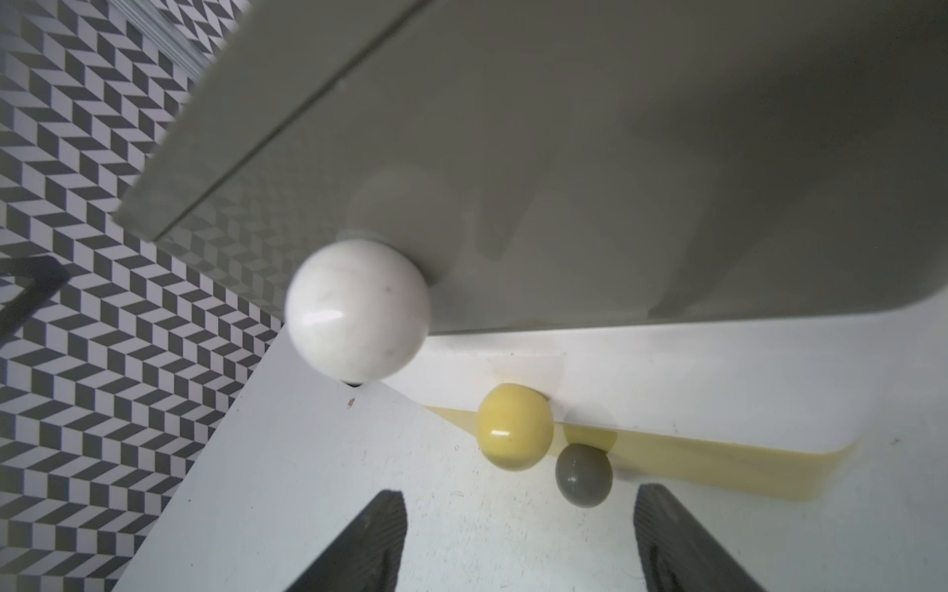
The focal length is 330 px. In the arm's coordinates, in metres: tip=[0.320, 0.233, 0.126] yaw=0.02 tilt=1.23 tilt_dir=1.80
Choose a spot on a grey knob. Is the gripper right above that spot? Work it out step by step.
Grey knob: pixel (580, 477)
Going straight down, the gripper lands at: (621, 552)
Error right in the picture ≈ 0.000 m
Error up in the picture ≈ 0.021 m
Picture right, in the arm's axes = (cos(yaw), sin(yaw)) = (cos(0.02), sin(0.02)) = (1.000, 0.020)
Picture up, in the arm's axes = (-sin(yaw), cos(yaw)) = (-0.020, 1.000)
Move = error right × picture right + error up × picture up = 0.000 × (1.000, 0.020) + 0.021 × (-0.020, 1.000) = (0.000, 0.021) m
Goal = tip + move = (0.320, 0.233) + (0.000, 0.021) = (0.320, 0.254) m
Length of the move = √(0.000² + 0.021²) = 0.021 m
Lined up (within 0.02 m)? 0.021 ≥ 0.02, so no
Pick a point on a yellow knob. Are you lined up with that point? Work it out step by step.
Yellow knob: pixel (515, 416)
Going straight down, the gripper lands at: (621, 552)
Error right in the picture ≈ -0.001 m
Error up in the picture ≈ 0.026 m
Picture right, in the arm's axes = (cos(yaw), sin(yaw)) = (cos(0.02), sin(0.02)) = (1.000, 0.020)
Picture up, in the arm's axes = (-sin(yaw), cos(yaw)) = (-0.020, 1.000)
Move = error right × picture right + error up × picture up = -0.001 × (1.000, 0.020) + 0.026 × (-0.020, 1.000) = (-0.002, 0.026) m
Goal = tip + move = (0.320, 0.233) + (-0.002, 0.026) = (0.318, 0.259) m
Length of the move = √((-0.002)² + 0.026²) = 0.026 m
Lined up (within 0.02 m)? 0.026 ≥ 0.02, so no
